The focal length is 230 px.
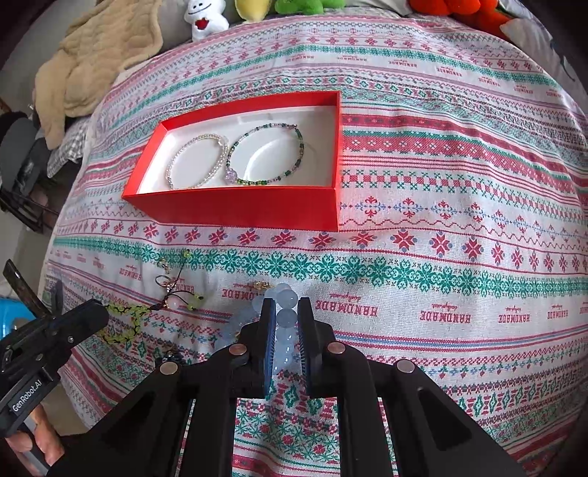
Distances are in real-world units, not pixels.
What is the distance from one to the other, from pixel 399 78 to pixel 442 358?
0.305 meters

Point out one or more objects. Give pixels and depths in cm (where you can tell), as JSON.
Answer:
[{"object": "pearl bracelet", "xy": [196, 161]}, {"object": "yellow-green bead bracelet", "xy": [124, 323]}, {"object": "light blue bead bracelet", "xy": [284, 317]}, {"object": "green bead bracelet", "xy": [265, 154]}, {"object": "beige blanket", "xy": [92, 62]}, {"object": "cloth", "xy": [459, 228], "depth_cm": 13.5}]

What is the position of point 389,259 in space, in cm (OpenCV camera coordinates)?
(6.8, 0.8, 14.0)

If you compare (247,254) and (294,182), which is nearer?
(294,182)

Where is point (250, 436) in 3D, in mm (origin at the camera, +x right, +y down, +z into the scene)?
(-27, 139, 121)

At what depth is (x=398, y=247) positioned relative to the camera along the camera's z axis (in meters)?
0.141

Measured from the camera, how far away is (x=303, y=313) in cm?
10.6

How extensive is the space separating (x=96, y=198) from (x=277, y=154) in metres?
0.289

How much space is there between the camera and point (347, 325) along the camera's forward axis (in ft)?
0.452

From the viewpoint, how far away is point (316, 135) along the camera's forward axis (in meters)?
0.149

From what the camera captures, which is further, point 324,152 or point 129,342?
point 129,342

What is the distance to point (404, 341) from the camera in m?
0.125

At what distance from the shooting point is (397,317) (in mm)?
130

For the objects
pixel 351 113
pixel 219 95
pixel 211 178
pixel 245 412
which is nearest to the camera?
pixel 245 412

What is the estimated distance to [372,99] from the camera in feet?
0.607

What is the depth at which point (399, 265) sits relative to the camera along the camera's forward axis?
0.138 metres

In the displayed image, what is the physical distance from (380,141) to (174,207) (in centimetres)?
19.1

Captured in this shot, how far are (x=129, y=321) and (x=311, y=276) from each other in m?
0.180
